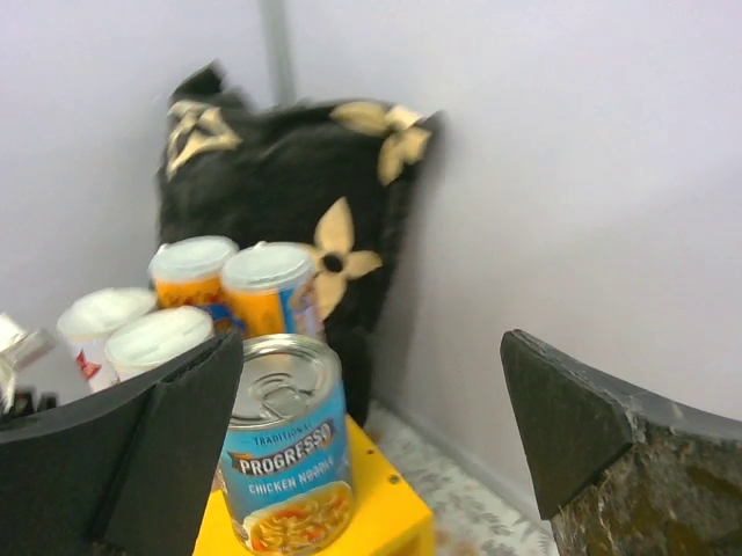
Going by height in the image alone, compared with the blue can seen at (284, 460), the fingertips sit higher.
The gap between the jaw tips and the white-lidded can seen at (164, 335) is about 197 mm.
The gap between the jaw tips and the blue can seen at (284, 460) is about 125 mm.
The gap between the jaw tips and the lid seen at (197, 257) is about 240 mm.
